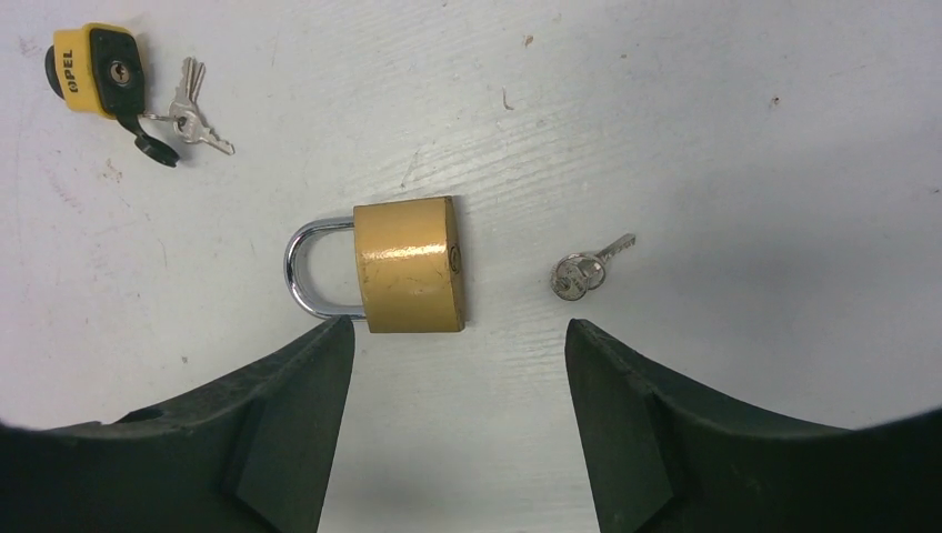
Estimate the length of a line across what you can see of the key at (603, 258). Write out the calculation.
Physical size ≈ 4.5 cm
Edges: (552, 289), (636, 239)
Size in pixels = sqrt((636 - 552)^2 + (289 - 239)^2) = 98 px
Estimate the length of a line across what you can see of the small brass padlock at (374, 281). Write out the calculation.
Physical size ≈ 6.4 cm
Edges: (367, 205), (379, 333)
Size in pixels = sqrt((379 - 367)^2 + (333 - 205)^2) = 129 px
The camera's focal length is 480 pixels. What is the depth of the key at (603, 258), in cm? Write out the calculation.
Depth = focal length * physical size / size in pixels = 480 * 4.5 / 98 = 22.0 cm
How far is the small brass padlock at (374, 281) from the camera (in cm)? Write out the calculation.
Depth = focal length * physical size / size in pixels = 480 * 6.4 / 129 = 23.8 cm
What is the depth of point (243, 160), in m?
0.271
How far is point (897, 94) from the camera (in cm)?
18.3
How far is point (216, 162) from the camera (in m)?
0.277
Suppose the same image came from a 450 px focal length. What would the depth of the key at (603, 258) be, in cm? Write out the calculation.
Depth = focal length * physical size / size in pixels = 450 * 4.5 / 98 = 20.7 cm
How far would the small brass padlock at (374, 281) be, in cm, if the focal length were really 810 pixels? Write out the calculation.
Depth = focal length * physical size / size in pixels = 810 * 6.4 / 129 = 40.2 cm
